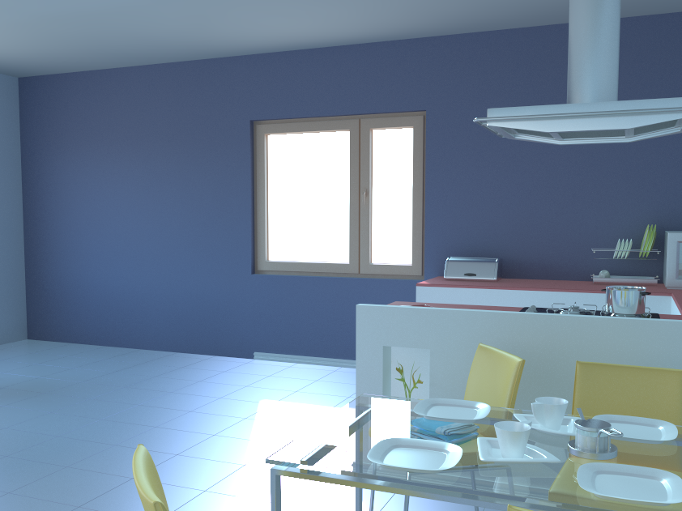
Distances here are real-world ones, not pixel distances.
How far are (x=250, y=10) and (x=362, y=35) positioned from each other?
98 cm

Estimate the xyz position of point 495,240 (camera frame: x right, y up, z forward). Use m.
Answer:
(1.11, 0.11, 5.19)

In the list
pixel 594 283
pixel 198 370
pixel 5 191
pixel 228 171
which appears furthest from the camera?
pixel 5 191

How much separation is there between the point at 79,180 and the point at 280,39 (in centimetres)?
247

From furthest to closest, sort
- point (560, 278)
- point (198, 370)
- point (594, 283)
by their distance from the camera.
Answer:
point (198, 370) → point (560, 278) → point (594, 283)

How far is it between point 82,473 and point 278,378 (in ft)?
6.91

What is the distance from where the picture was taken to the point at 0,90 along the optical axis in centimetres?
657

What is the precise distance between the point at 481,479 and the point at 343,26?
3.93m

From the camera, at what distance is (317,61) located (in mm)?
5631

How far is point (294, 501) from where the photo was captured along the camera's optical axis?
9.86 ft

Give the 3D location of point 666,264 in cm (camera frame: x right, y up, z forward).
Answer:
(200, -6, 446)

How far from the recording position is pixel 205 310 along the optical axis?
20.1 feet

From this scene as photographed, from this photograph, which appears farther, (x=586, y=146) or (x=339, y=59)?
(x=339, y=59)

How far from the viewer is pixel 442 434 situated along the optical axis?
6.63 feet

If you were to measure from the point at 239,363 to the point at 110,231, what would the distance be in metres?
1.78

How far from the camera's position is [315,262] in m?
5.77

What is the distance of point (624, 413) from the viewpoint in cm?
242

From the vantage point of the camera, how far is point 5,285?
664 centimetres

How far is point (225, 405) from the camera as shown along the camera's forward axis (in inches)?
178

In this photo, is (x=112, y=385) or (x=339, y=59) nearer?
(x=112, y=385)

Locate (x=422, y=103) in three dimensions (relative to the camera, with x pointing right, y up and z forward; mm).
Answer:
(599, 1121, 5343)

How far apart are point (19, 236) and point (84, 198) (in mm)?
835

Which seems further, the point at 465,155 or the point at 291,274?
the point at 291,274
